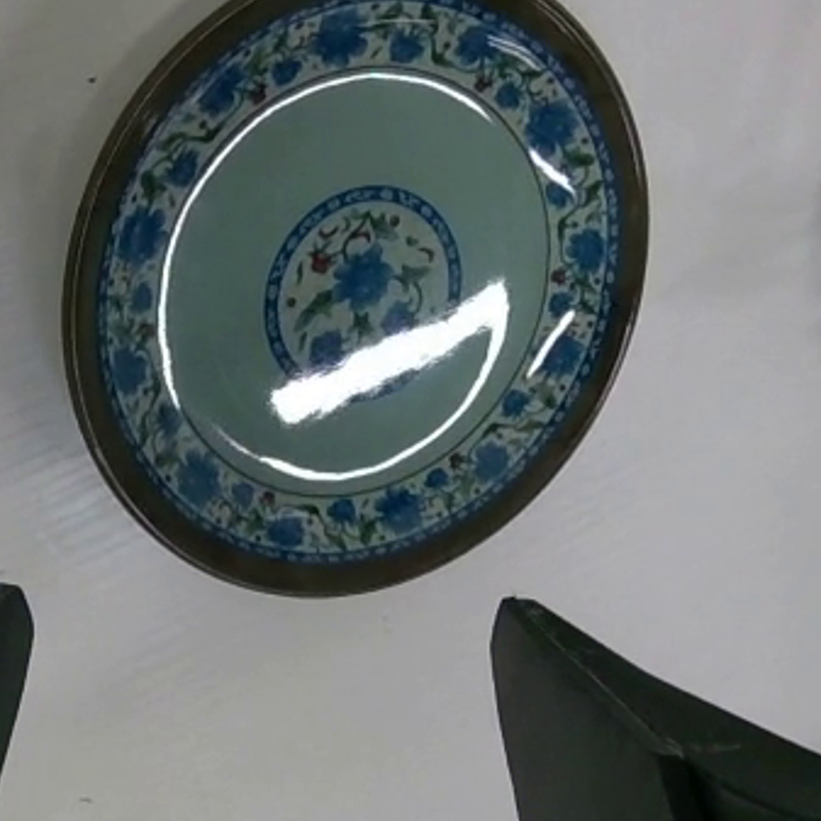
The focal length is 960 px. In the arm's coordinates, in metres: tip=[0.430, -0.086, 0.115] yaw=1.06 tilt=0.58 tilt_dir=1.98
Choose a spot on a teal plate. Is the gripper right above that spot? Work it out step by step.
Teal plate: pixel (354, 283)
Spot straight below the gripper: (139, 440)
Error right in the picture ≈ 0.057 m
Error up in the picture ≈ 0.030 m
Picture right, in the arm's axes = (cos(yaw), sin(yaw)) = (cos(1.06), sin(1.06)) = (0.489, 0.872)
Picture up, in the arm's axes = (-sin(yaw), cos(yaw)) = (-0.872, 0.489)
Move = error right · picture right + error up · picture up = 0.057 · (0.489, 0.872) + 0.030 · (-0.872, 0.489) = (0.002, 0.064) m
New position = tip + move = (0.430, -0.086) + (0.002, 0.064) = (0.432, -0.022) m
Distance to move = √(0.002² + 0.064²) = 0.064 m
Lined up (within 0.02 m)? 0.064 ≥ 0.02, so no
